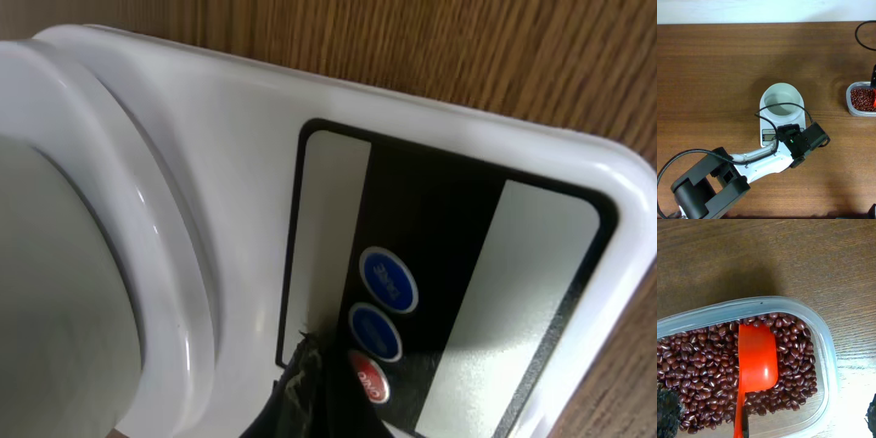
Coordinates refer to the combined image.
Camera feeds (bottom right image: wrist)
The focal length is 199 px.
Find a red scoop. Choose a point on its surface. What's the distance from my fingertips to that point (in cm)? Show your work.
Where the fingertips would meet: at (776, 401), depth ≈ 9.5 cm
Red scoop: at (757, 362), depth ≈ 14.8 cm
Ahead = object depth − fingertip depth = 14.8 − 9.5 = 5.3 cm
Right of the fingertips ≈ -1.4 cm
Down from the fingertips ≈ -0.9 cm
Straight-line distance = √(ahead² + right² + down²) = √(5.3² + (-1.4)² + (-0.9)²) = 5.6 cm
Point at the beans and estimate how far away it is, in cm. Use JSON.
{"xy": [700, 371], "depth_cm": 16.6}
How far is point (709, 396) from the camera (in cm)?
16.9
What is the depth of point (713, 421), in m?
0.175
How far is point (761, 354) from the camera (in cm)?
14.9
